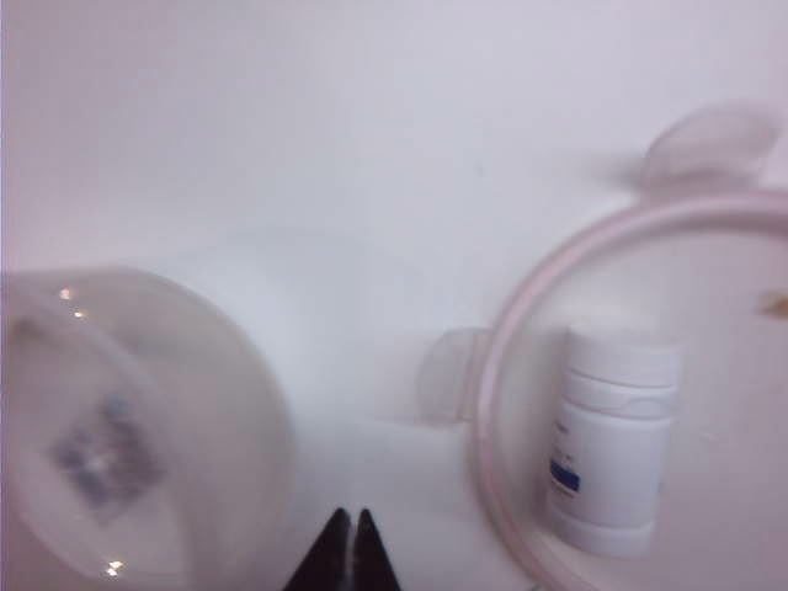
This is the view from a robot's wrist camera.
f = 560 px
| width of the bottle in scene | 0.03m |
| the bottle estimated length | 0.07m |
